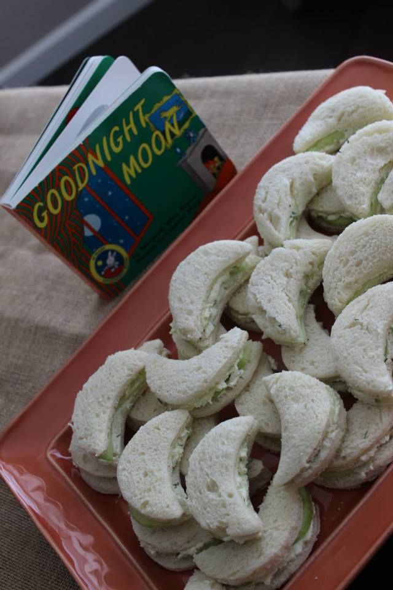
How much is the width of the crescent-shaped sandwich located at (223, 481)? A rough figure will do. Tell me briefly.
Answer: 4 cm
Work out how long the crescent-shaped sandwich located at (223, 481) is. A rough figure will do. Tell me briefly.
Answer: 7 cm or so.
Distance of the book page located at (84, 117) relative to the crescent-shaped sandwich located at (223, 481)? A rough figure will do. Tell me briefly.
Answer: Straight line: 30 cm.
